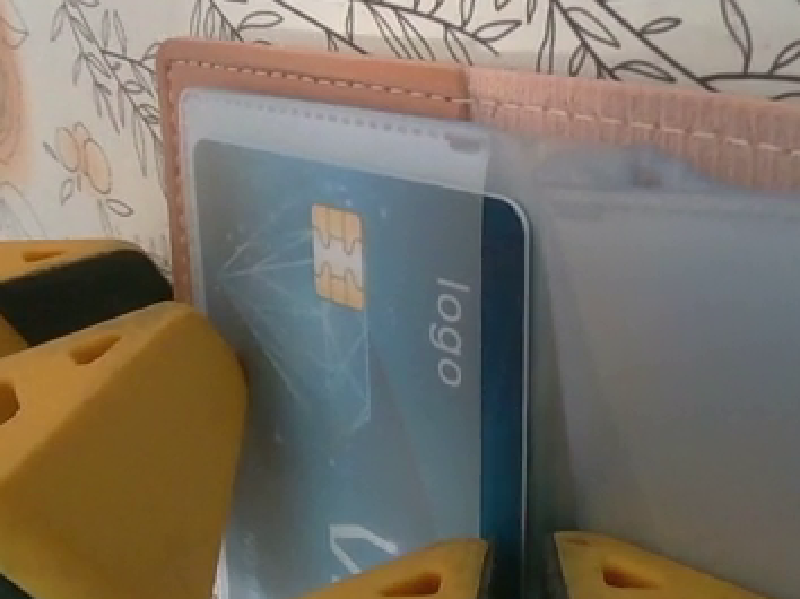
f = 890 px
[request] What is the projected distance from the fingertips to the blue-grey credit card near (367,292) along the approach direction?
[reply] Around 0.017 meters forward.
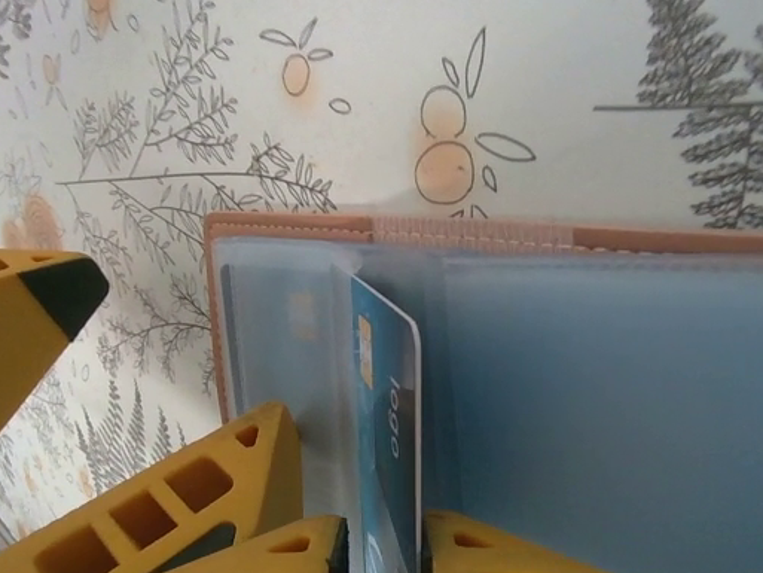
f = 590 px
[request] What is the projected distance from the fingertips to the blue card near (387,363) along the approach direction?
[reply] Around 0.015 meters forward.
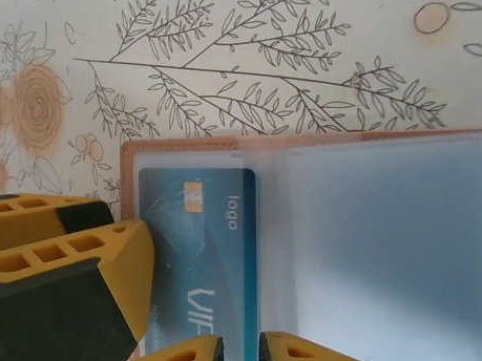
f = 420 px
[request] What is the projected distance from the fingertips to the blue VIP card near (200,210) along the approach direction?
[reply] Around 0.063 meters forward.
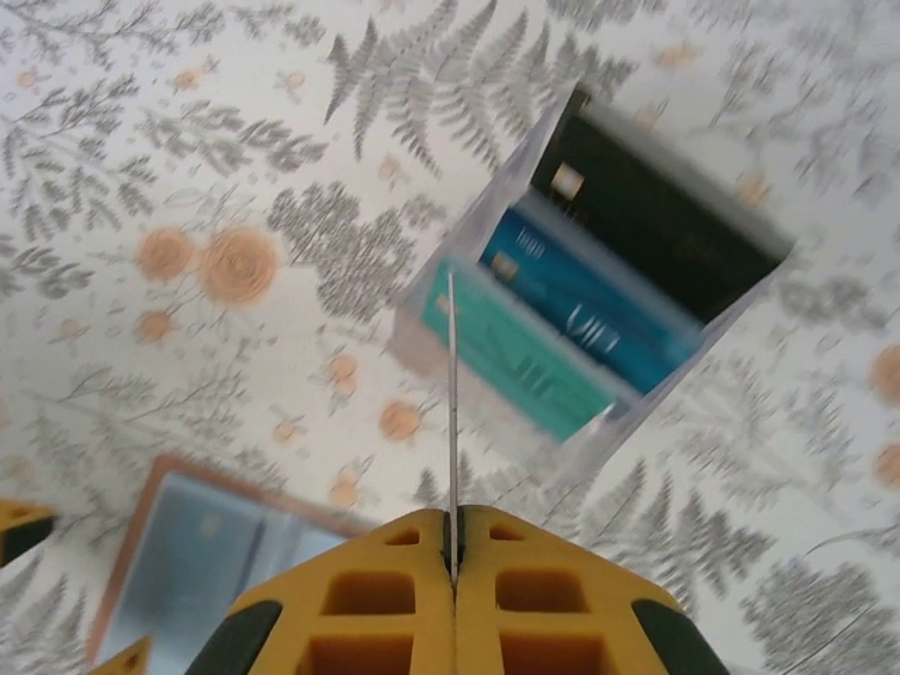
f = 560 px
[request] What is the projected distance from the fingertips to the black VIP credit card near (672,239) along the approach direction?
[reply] Around 0.124 meters forward.
